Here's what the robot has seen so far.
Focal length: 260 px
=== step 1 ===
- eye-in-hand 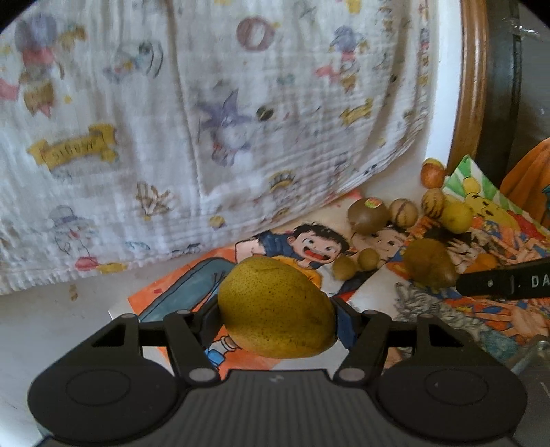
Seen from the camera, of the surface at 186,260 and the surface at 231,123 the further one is the surface at 186,260.
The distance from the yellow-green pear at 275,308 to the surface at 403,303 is 0.18 meters.
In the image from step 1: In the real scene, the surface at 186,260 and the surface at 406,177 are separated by 0.51 meters, point to point.
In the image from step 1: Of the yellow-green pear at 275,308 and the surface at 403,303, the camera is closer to the yellow-green pear at 275,308.
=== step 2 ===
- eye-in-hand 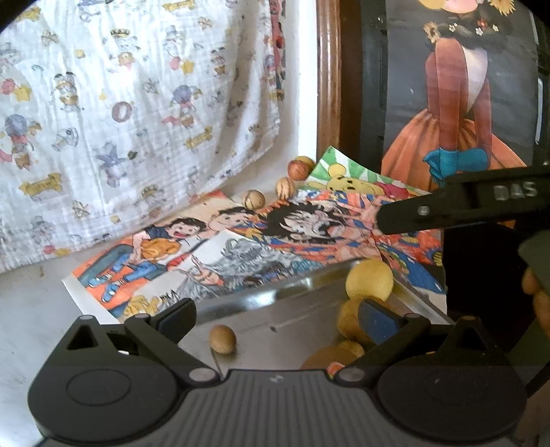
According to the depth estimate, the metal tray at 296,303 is 0.30 meters from the camera.
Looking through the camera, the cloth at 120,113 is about 0.31 meters away.
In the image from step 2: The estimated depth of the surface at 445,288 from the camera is 0.31 meters.
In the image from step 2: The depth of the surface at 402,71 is 0.68 meters.
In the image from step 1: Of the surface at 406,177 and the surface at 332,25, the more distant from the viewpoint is the surface at 406,177.
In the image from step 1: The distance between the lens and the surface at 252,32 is 0.16 meters.
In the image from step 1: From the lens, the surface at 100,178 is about 0.16 meters away.
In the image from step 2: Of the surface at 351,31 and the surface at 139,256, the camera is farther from the surface at 351,31.
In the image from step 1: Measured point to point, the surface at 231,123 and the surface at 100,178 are 0.12 meters apart.
